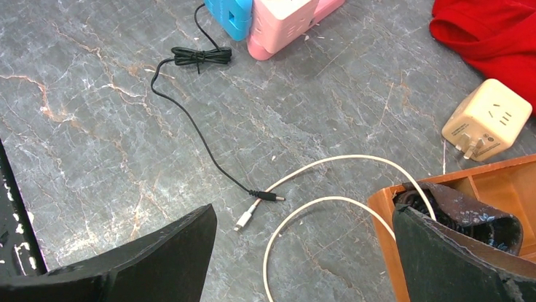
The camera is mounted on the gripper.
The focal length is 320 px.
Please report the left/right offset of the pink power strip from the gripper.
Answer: 0.019 m left
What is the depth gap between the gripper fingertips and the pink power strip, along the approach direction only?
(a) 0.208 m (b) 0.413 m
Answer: a
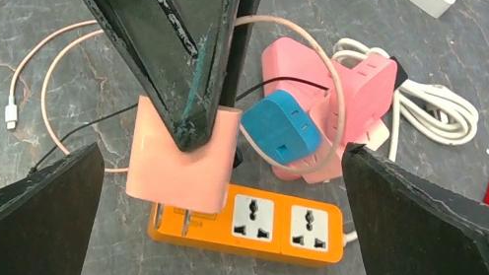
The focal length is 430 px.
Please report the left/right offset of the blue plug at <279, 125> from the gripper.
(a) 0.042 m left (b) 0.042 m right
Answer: b
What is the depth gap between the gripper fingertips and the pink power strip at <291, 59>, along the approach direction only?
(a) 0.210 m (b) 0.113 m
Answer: a
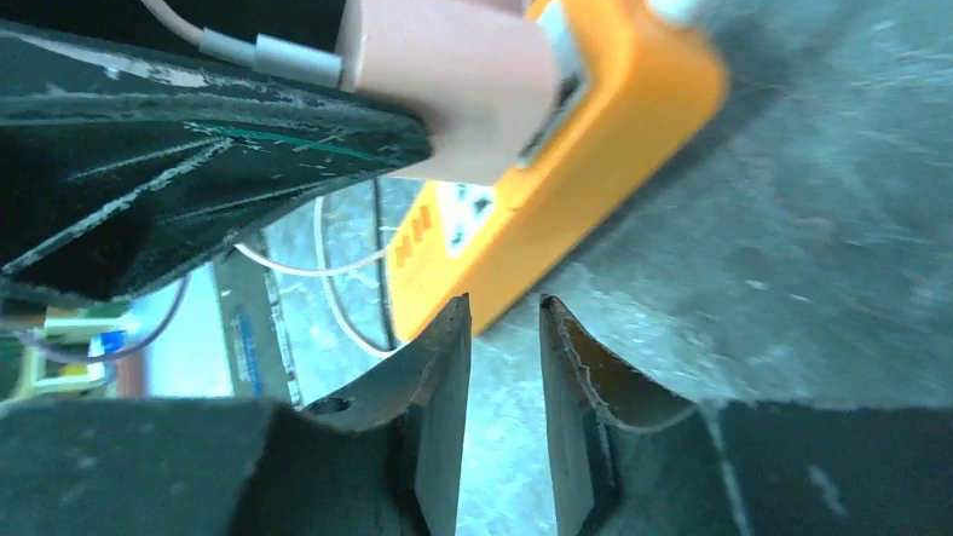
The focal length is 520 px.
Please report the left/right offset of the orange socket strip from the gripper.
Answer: 0.007 m left
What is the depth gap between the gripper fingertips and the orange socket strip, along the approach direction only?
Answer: 0.022 m
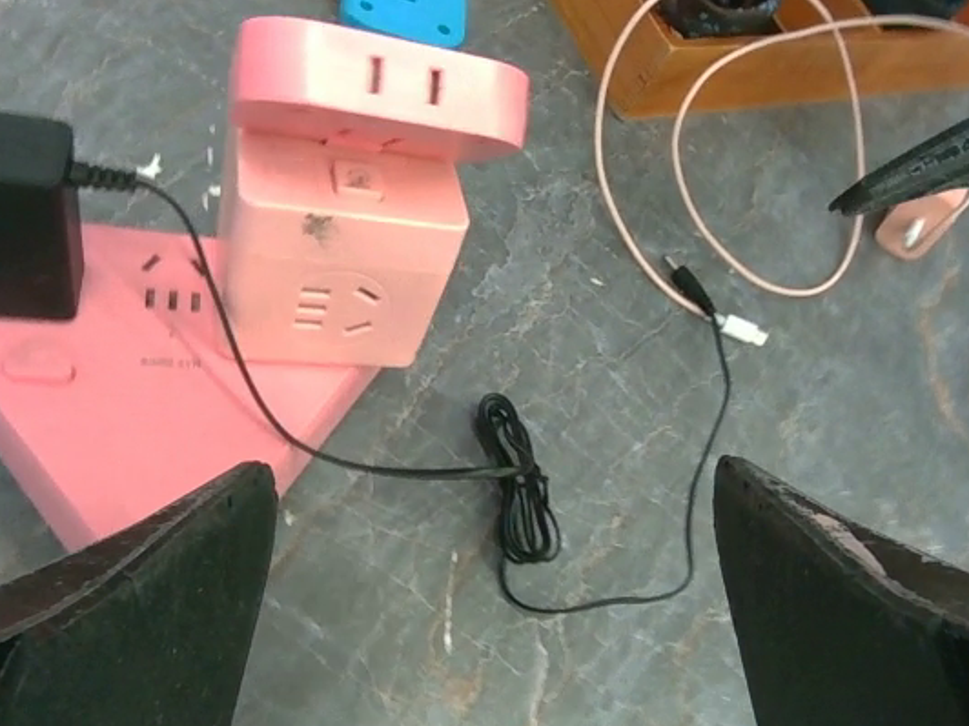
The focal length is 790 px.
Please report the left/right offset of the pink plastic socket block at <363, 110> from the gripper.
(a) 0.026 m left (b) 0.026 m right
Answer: a
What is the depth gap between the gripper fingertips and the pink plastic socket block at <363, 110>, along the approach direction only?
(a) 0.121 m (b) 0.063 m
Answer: b
